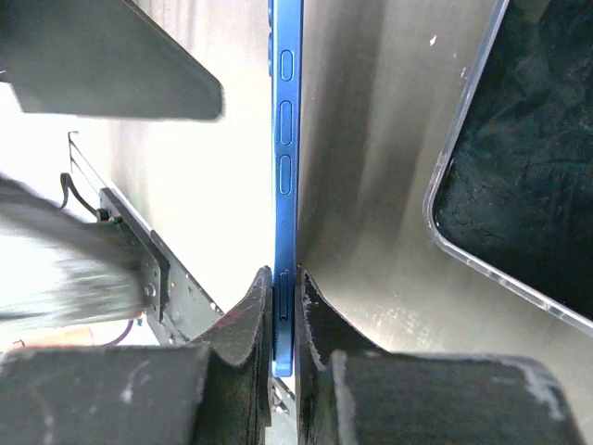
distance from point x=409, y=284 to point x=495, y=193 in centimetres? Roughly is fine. 5
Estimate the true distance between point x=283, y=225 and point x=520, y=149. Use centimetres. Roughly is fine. 7
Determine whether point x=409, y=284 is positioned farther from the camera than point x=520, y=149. Yes
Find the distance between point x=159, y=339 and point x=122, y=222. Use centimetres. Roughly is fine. 13
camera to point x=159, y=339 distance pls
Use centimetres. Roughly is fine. 38
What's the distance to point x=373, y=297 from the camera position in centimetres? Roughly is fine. 16
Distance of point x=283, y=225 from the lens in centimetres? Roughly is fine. 11
